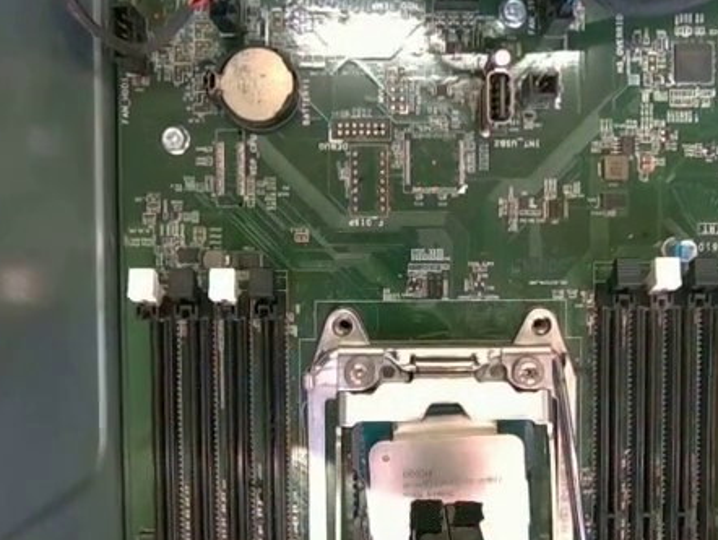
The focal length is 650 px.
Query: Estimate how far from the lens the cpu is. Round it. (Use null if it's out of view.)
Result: 17 cm
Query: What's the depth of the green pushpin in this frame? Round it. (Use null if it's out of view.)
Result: null
